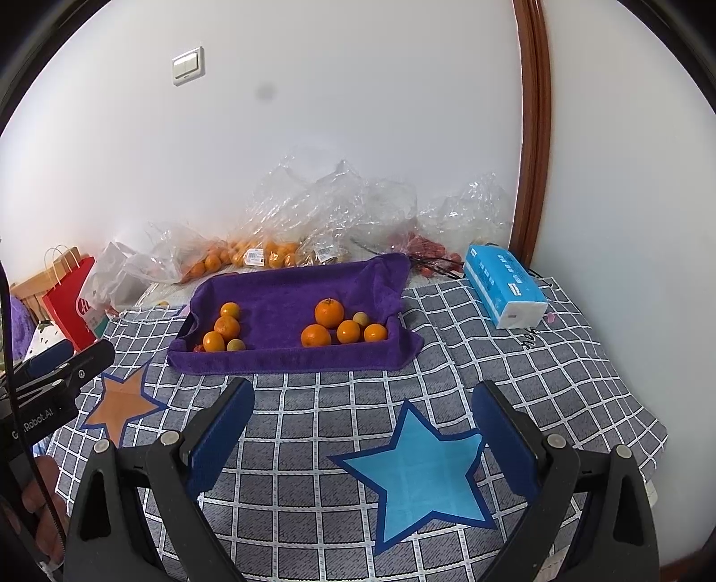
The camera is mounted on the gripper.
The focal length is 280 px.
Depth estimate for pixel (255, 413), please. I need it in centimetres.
around 29.2 centimetres
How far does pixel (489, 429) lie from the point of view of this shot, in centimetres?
around 8.9 centimetres
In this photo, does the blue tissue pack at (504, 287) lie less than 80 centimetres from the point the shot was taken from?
yes
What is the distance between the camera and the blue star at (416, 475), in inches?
around 9.1 inches
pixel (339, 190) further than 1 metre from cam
no
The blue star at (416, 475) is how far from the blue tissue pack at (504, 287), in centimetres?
around 28.3 centimetres
